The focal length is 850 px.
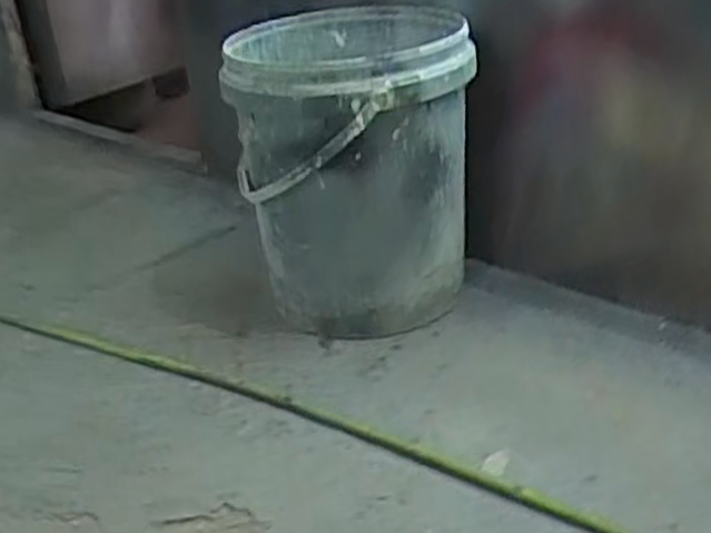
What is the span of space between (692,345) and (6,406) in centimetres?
82.5

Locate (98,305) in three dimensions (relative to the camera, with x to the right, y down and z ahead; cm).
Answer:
(-37.4, 5.7, 124.4)

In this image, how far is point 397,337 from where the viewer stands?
1088mm

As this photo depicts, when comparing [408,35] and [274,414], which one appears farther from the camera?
[408,35]

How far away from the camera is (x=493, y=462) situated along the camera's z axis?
86.3cm

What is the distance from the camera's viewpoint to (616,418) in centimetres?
90.7

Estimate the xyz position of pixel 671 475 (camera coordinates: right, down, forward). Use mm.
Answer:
(308, 204, 827)

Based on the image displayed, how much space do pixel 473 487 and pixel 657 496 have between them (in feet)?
0.57

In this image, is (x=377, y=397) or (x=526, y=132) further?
(x=526, y=132)

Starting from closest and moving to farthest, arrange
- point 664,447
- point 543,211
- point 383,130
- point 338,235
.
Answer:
point 664,447 < point 383,130 < point 338,235 < point 543,211

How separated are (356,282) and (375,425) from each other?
0.24m

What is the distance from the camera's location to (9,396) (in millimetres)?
1038

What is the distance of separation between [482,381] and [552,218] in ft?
1.06

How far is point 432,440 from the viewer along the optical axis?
89.7cm

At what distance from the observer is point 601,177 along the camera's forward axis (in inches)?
46.29

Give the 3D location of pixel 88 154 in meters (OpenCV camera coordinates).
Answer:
(-0.523, -0.220, 1.684)

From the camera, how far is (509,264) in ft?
3.98

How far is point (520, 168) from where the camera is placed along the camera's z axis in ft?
3.81

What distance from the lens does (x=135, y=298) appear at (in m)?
1.26

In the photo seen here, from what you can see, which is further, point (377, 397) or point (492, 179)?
point (492, 179)

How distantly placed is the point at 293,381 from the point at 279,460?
0.444 ft

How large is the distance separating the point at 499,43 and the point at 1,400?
2.400 feet

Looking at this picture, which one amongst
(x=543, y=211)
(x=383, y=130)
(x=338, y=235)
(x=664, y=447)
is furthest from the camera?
(x=543, y=211)
